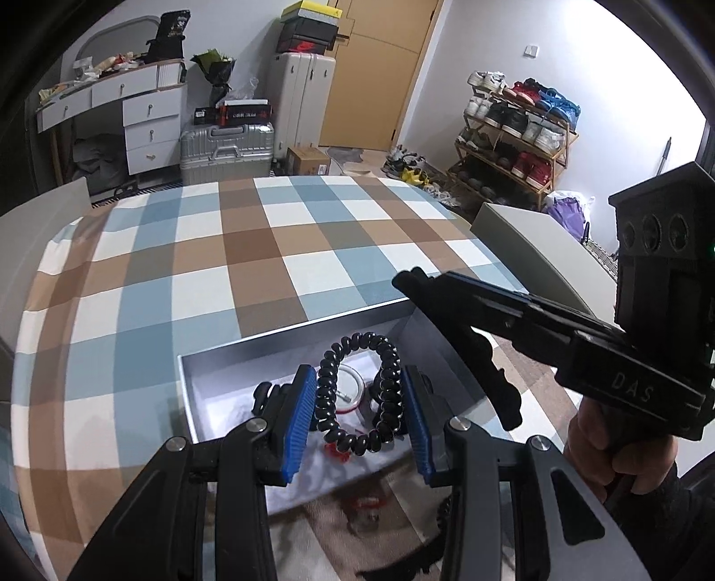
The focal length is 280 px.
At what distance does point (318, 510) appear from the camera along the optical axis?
14.1cm

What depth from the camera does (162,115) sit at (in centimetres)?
86.6

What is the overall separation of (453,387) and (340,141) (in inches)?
88.47

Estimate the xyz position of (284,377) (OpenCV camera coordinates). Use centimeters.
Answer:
(-5.6, 5.5, 19.9)

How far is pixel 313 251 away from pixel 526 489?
301 mm

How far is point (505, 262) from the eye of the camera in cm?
44.4

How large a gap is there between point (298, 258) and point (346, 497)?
242 mm

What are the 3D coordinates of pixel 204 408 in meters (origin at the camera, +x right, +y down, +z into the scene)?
(-0.105, 0.070, 0.158)

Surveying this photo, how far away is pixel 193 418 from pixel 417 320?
0.577 feet

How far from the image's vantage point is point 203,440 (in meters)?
0.121

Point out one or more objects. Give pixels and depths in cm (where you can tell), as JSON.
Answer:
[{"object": "open grey jewelry box", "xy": [277, 353], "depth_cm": 17.2}, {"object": "shoe rack", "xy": [514, 134], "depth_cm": 102.7}, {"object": "black coiled spiral bracelet", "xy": [358, 393]}]

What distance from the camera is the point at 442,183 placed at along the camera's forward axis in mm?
1657

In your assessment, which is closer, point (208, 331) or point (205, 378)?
point (205, 378)

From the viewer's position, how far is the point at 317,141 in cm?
140.0

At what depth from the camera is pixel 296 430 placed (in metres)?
0.079

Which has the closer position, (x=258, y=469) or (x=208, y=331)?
(x=258, y=469)

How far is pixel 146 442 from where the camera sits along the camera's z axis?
134 millimetres
